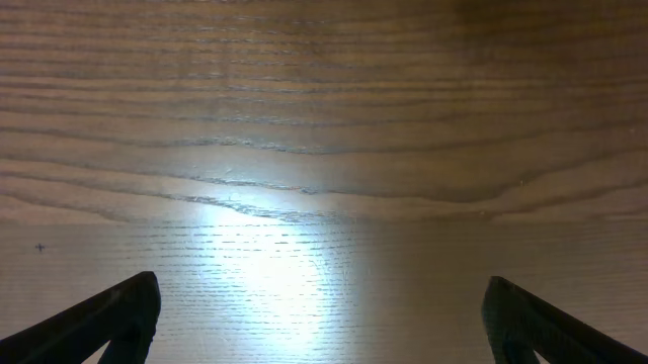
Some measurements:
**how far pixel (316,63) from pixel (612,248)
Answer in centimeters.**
Approximately 23.9 centimeters.

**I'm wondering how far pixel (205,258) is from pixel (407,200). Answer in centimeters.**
Approximately 14.1 centimeters.

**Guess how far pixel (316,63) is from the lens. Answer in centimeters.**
Approximately 18.2 centimeters.

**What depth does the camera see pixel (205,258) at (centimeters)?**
Approximately 22.3 centimeters.

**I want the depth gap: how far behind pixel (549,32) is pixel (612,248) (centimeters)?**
Approximately 4.8 centimeters.

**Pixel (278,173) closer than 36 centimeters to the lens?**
Yep.

